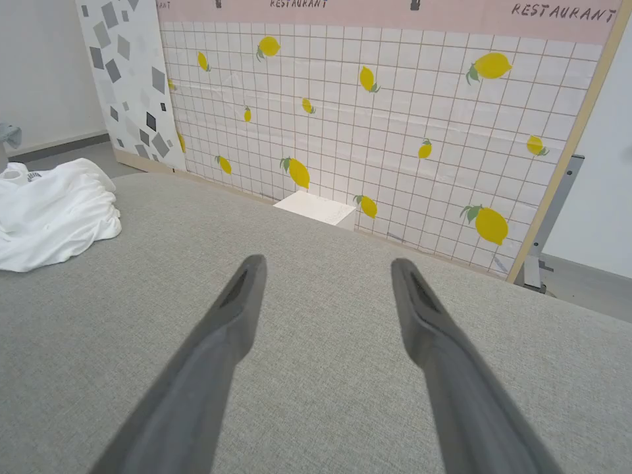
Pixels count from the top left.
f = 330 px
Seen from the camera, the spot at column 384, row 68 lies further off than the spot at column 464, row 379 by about 721 mm.
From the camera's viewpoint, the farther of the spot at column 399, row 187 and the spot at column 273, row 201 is the spot at column 273, row 201.
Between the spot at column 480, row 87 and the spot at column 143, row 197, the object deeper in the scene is the spot at column 480, row 87.
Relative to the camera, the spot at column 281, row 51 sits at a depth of 906 mm.
